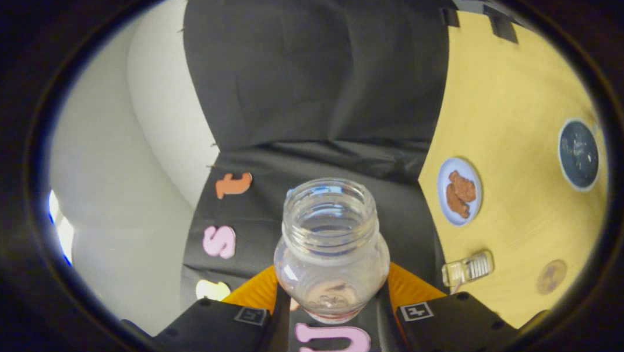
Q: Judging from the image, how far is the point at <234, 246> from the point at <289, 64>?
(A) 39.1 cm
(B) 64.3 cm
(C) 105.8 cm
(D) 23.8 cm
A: C
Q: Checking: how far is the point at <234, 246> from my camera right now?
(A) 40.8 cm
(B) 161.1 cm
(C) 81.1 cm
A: C
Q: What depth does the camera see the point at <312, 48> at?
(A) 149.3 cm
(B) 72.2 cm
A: B
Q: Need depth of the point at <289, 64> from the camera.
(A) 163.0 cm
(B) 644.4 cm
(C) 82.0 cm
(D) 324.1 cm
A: C
